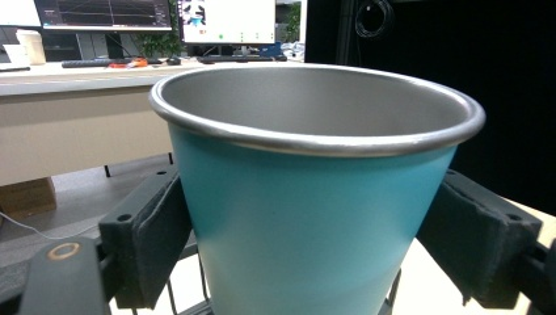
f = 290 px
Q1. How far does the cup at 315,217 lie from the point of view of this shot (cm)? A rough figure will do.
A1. Roughly 5 cm from the viewpoint.

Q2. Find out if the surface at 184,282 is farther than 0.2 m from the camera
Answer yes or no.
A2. Yes

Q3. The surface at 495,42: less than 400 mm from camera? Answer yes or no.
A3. No

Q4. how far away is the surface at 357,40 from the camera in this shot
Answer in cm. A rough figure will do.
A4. About 133 cm.

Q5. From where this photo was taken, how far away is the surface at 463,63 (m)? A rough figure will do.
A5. 1.02 m.

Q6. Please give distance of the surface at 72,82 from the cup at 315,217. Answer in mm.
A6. roughly 1414 mm

